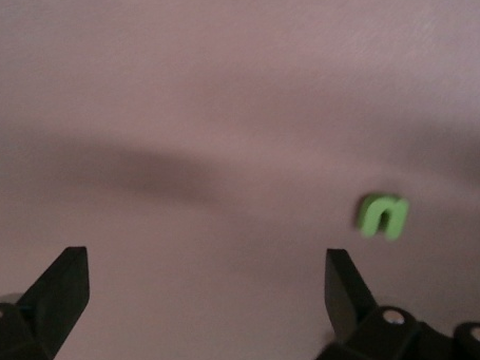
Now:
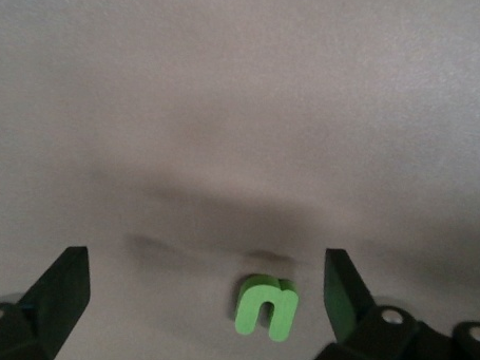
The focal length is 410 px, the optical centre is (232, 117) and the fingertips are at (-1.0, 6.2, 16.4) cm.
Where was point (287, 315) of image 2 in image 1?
[400, 218]
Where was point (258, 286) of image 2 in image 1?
[378, 200]
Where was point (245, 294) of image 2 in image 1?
[369, 207]
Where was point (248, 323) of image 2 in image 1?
[370, 229]
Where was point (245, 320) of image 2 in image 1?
[369, 227]
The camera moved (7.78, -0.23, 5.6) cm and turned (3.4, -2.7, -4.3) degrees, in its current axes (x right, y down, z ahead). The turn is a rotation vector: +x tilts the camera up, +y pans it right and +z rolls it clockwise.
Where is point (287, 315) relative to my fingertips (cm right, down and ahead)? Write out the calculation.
Same point in image 1: (400, 218)
Lens distortion: small
Without the rotation = (400, 218) rotated by (-3.4, 2.7, 4.3) degrees = (417, 260)
Shift in x = 417 − 287 = 130 px
Pixels from centre = 417 − 232 = 185 px
Depth = (focal length × move right − pixels from centre × move ahead) / shift = (410 × 7.78 − 185 × 5.6) / 130 = (3189.8 − 1036) / 130 = 2153.8 / 130 = 16.6 cm
Right of the camera = (x − centre x) × depth / focal length = (287 − 232) × 16.6 / 410 = 2.2 cm
Down from the camera = (y − centre y) × depth / focal length = (315 − 117) × 16.6 / 410 = 8.0 cm
From the fingertips = (right, down, depth) − fingertips = (2.2, 8.0, 16.6) − (-1.0, 6.2, 16.4) = (3.2, 1.8, 0.2) cm
Would the fingertips close on that exact spot? no
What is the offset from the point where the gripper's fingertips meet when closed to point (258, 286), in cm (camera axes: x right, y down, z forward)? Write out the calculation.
Same point in image 1: (378, 200)
Lens distortion: small
Without the rotation = (378, 200) rotated by (-3.4, 2.7, 4.3) degrees = (395, 239)
Shift in x = 395 − 258 = 137 px
Pixels from centre = 395 − 232 = 163 px
Depth = (focal length × move right − pixels from centre × move ahead) / shift = (410 × 7.78 − 163 × 5.6) / 137 = (3189.8 − 912.8) / 137 = 2277 / 137 = 16.6 cm
Right of the camera = (x − centre x) × depth / focal length = (258 − 232) × 16.6 / 410 = 1.1 cm
Down from the camera = (y − centre y) × depth / focal length = (286 − 117) × 16.6 / 410 = 6.8 cm
From the fingertips = (right, down, depth) − fingertips = (1.1, 6.8, 16.6) − (-1.0, 6.2, 16.4) = (2.1, 0.6, 0.2) cm
Would the fingertips close on that exact spot? maybe
